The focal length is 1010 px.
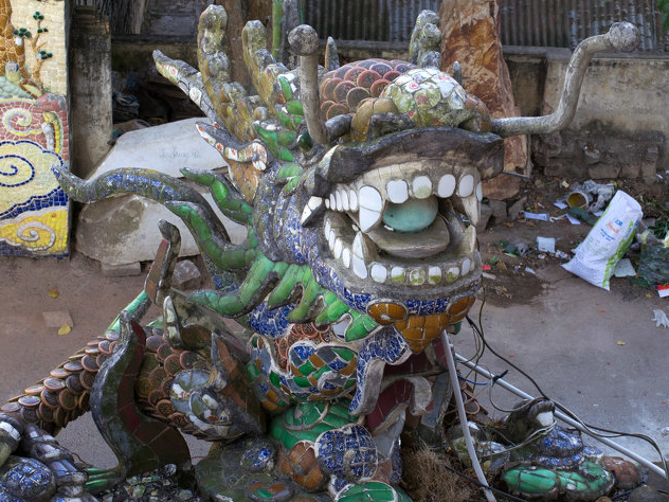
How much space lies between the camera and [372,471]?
3.49 m

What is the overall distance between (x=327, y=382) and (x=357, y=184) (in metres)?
0.74

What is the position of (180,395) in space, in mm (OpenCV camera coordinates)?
(-551, 517, 3623)

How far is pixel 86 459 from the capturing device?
662cm

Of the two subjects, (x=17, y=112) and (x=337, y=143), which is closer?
(x=337, y=143)

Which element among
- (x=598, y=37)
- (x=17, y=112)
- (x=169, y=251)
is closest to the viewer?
(x=598, y=37)

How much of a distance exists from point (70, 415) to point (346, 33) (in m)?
7.82

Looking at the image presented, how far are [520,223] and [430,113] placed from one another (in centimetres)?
775

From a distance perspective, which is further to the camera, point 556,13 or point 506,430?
point 556,13

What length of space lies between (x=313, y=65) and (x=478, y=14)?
757cm

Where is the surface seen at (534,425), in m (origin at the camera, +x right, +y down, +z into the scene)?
(0.79, 0.69, 4.04)

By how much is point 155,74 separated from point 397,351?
7850 mm

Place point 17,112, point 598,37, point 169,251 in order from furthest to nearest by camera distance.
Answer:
point 17,112 → point 169,251 → point 598,37

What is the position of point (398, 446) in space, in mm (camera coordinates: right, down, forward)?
(230, 702, 3647)

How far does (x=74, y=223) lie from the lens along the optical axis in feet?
29.3

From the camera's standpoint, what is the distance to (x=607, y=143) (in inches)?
438

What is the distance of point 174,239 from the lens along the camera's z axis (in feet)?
12.4

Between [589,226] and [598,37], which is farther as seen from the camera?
[589,226]

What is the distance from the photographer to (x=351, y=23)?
36.3ft

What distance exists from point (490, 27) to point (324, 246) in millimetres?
7291

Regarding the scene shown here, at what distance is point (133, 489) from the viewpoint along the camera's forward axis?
147 inches

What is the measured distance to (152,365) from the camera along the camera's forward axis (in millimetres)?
3704

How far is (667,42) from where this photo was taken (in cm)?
1144
